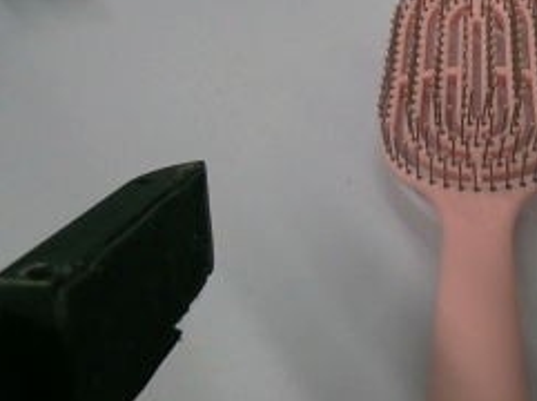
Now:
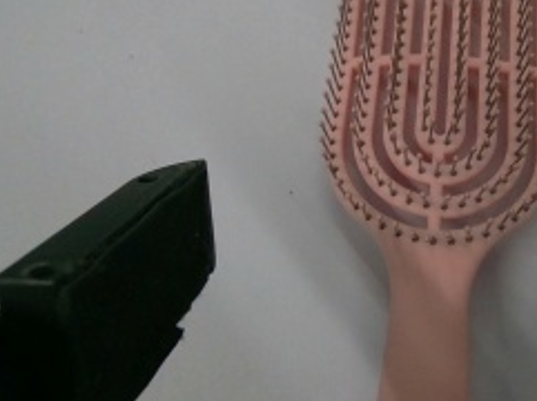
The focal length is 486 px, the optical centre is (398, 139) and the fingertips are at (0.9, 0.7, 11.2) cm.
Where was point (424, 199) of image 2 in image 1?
[467, 162]
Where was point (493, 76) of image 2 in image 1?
[519, 81]
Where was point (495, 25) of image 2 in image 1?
[517, 46]
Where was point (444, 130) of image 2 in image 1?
[480, 116]
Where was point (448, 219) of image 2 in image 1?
[489, 175]
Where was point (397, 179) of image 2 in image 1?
[443, 150]
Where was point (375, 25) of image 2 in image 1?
[418, 50]
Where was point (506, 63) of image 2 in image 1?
[529, 71]
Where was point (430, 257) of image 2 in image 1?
[475, 201]
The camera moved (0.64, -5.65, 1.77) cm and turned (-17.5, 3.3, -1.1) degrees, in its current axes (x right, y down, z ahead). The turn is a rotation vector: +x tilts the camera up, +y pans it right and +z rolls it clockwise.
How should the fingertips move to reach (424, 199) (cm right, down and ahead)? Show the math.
Match in image 1: (467, 162)
Lens distortion: small
Without the rotation = (467, 162) rotated by (17.5, -3.3, 1.1) degrees = (441, 12)
Shift in y = 12 − 199 = -187 px
Pixels from centre = 12 − 139 = -127 px
Depth = (focal length × move down − pixels from centre × move ahead) ÷ shift = (486 × (-5.65) − (-127) × 1.77) ÷ (-187) = (-2745.9 − (-224.79)) ÷ (-187) = -2521.11 ÷ (-187) = 13.5 cm
Right of the camera = (x − centre x) × depth ÷ focal length = (424 − 398) × 13.5 ÷ 486 = 0.7 cm
Down from the camera = (y − centre y) × depth ÷ focal length = (199 − 139) × 13.5 ÷ 486 = 1.7 cm
From the fingertips = (right, down, depth) − fingertips = (0.7, 1.7, 13.5) − (0.9, 0.7, 11.2) = (-0.2, 1.0, 2.3) cm
Between the fingers? no
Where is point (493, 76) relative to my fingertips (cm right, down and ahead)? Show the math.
Match in image 1: (519, 81)
Lens distortion: small
Without the rotation = (519, 81) rotated by (17.5, -3.3, 1.1) degrees = (501, -76)
Shift in y = -76 − 76 = -152 px
Pixels from centre = -76 − 139 = -215 px
Depth = (focal length × move down − pixels from centre × move ahead) ÷ shift = (486 × (-5.65) − (-215) × 1.77) ÷ (-152) = (-2745.9 − (-380.55)) ÷ (-152) = -2365.35 ÷ (-152) = 15.6 cm
Right of the camera = (x − centre x) × depth ÷ focal length = (493 − 398) × 15.6 ÷ 486 = 3.0 cm
Down from the camera = (y − centre y) × depth ÷ focal length = (76 − 139) × 15.6 ÷ 486 = -2.0 cm
From the fingertips = (right, down, depth) − fingertips = (3.0, -2.0, 15.6) − (0.9, 0.7, 11.2) = (2.1, -2.7, 4.4) cm
Between the fingers? no
